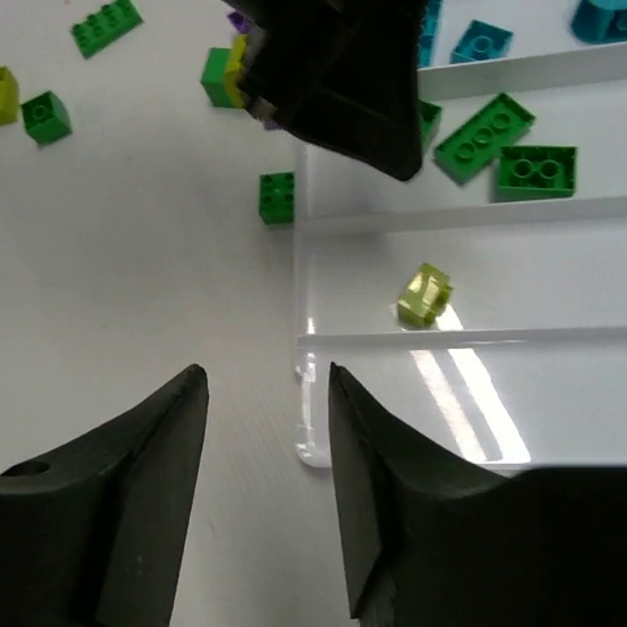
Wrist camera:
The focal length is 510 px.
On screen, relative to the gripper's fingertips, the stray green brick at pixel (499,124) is higher.
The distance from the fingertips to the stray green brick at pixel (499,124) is 301 millimeters.
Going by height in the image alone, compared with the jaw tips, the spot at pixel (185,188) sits higher.
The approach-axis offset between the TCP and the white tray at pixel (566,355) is 104 millimeters.
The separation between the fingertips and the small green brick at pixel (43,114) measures 410 millimeters.
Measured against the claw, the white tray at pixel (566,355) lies right.
